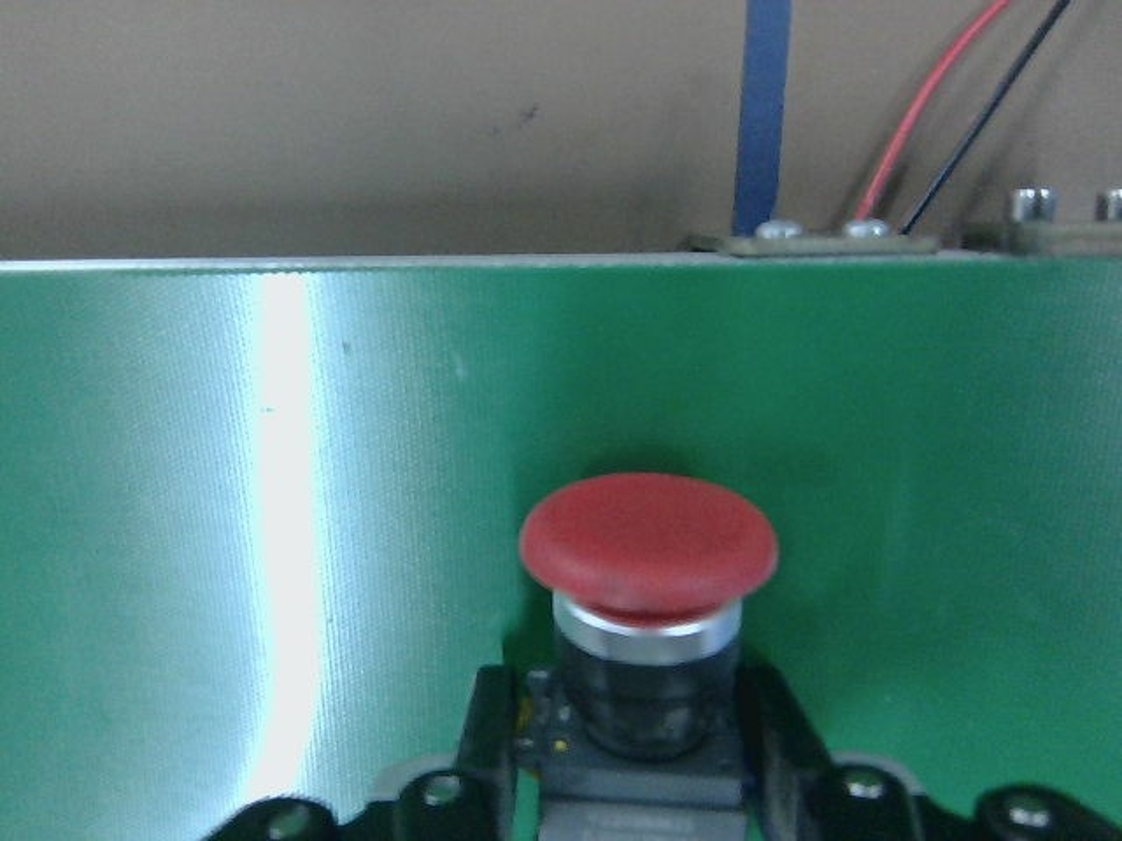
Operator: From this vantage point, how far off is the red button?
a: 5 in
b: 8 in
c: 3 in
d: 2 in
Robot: a
